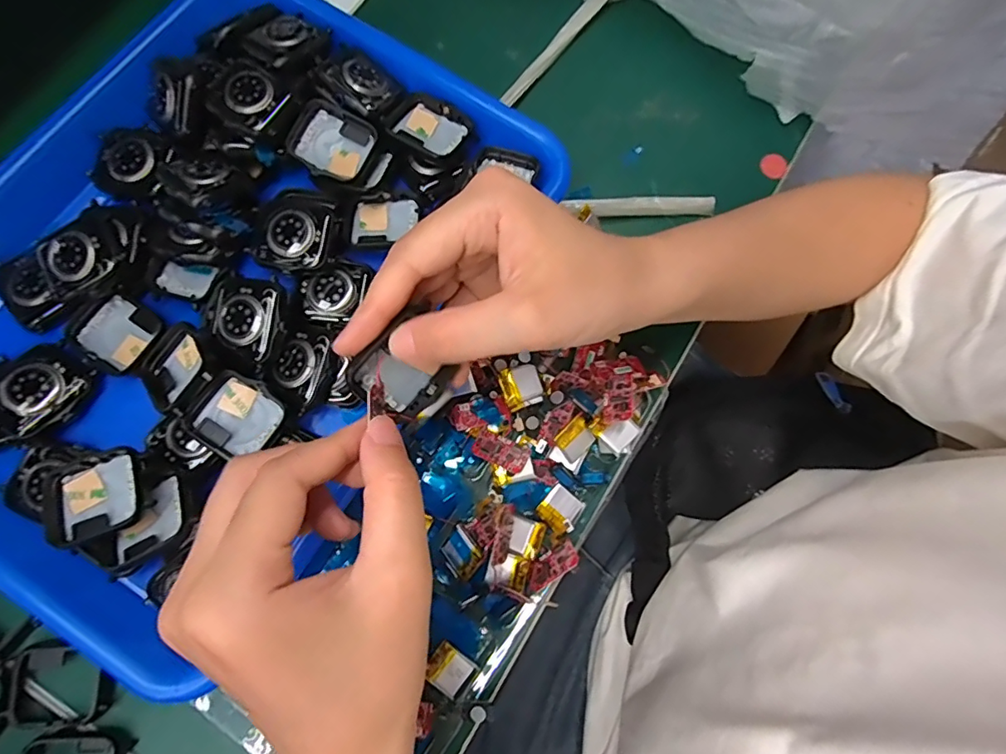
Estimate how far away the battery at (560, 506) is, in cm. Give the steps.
Opposite edges: (541, 501), (573, 529)
Physical size ≈ 2.2 cm
Size in pixels = √((573 - 541)² + (529 - 501)²) = 43 px
Focal length ≈ 520 px
Distance from the camera = focal length · physical size / size in pixels = 520 · 2.2 / 43 = 26.6 cm
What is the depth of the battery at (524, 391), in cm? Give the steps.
Opposite edges: (516, 366), (527, 406)
Physical size ≈ 2.2 cm
Size in pixels = √((527 - 516)² + (406 - 366)²) = 41 px
Distance from the camera = focal length · physical size / size in pixels = 520 · 2.2 / 41 = 27.9 cm
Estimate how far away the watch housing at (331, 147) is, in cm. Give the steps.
Opposite edges: (294, 125), (369, 163)
Physical size ≈ 4.5 cm
Size in pixels = √((369 - 294)² + (163 - 125)²) = 84 px
Distance from the camera = focal length · physical size / size in pixels = 520 · 4.5 / 84 = 27.9 cm
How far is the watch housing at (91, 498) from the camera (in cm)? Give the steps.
Opposite edges: (44, 501), (142, 501)
Physical size ≈ 4.3 cm
Size in pixels = 142 - 44 = 98 px
Distance from the camera = focal length · physical size / size in pixels = 520 · 4.3 / 98 = 22.8 cm
